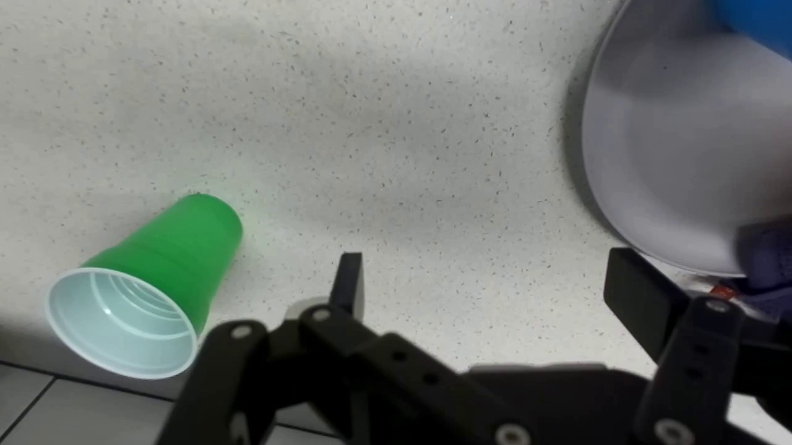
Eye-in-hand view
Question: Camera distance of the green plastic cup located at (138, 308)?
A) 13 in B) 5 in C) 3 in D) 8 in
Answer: A) 13 in

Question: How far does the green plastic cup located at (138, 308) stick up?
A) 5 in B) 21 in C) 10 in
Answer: A) 5 in

